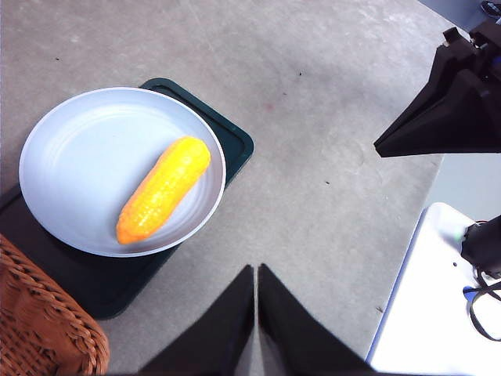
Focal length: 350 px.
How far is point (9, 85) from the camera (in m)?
0.421
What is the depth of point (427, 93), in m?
0.254
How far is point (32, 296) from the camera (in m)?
0.276
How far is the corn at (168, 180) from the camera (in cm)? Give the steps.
Real span: about 13.8 cm
Edges: (120, 243), (201, 140)
Span in the image = sqrt((201 - 120)^2 + (243 - 140)^2) = 131 px
Distance from the camera = focal length * real span / span in the image = 350 * 13.8 / 131 = 36.9 cm
